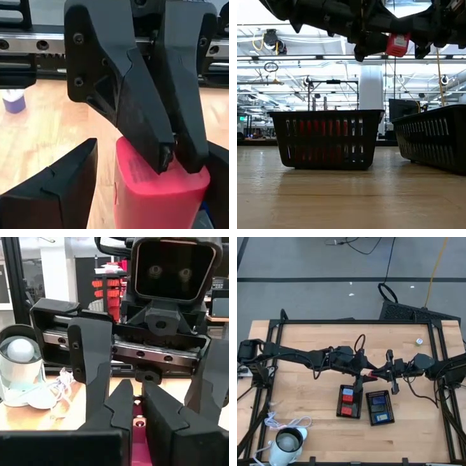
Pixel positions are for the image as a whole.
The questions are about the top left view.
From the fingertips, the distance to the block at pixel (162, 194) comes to 34 mm.
